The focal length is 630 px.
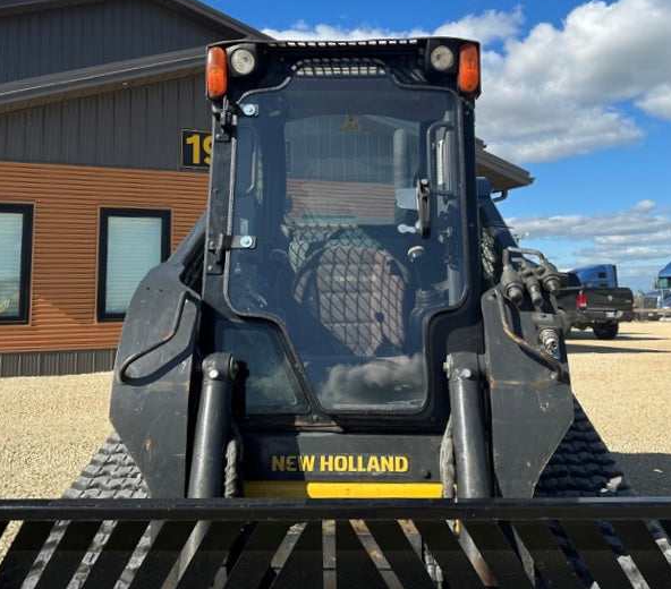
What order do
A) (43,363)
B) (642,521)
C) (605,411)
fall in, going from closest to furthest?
(642,521) → (605,411) → (43,363)

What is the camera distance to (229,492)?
7.89ft

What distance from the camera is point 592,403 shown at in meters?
9.02

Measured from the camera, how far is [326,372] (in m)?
2.68

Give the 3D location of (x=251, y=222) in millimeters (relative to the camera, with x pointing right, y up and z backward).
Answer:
(-397, 338, -2977)

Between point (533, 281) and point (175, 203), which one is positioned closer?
point (533, 281)

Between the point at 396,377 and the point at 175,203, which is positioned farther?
the point at 175,203

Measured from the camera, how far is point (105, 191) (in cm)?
1095

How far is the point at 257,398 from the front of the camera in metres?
2.69

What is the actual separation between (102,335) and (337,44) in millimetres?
9300

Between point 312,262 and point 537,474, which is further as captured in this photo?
point 312,262

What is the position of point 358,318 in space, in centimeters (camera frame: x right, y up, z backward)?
(10, -11, -283)

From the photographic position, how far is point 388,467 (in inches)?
102

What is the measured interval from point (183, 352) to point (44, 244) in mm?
9155

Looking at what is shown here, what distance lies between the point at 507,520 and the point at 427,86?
6.32 feet

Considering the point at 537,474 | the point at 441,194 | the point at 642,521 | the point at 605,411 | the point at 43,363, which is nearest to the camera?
the point at 642,521

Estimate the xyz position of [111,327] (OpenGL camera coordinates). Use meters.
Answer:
(-3.90, -0.58, -11.03)

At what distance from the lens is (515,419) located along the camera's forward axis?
238 centimetres

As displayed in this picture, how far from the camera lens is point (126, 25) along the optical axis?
14823 mm

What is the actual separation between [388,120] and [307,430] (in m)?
1.47

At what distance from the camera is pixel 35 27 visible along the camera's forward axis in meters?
14.2

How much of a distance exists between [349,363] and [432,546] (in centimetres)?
102

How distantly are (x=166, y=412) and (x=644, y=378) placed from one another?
1084 centimetres
